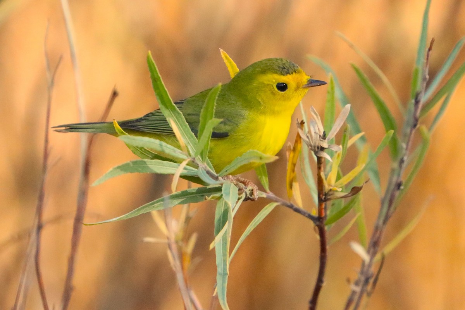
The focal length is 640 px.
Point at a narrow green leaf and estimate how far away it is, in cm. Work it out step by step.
Location: (350, 121)
Edges: (315, 56), (379, 193)
Size in pixels = sqrt((379 - 315)^2 + (193 - 56)^2) = 151 px
True size: about 5.5 cm
Distance = focal length * true size / size in pixels = 640 * 5.5 / 151 = 23.3 cm
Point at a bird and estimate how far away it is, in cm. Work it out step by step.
Location: (238, 113)
Edges: (56, 130), (324, 83)
Size in pixels = sqrt((324 - 56)^2 + (130 - 83)^2) = 272 px
True size: about 11.8 cm
Distance = focal length * true size / size in pixels = 640 * 11.8 / 272 = 27.8 cm
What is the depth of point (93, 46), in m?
0.34
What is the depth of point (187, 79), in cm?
35.2
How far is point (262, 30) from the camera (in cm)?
34.5
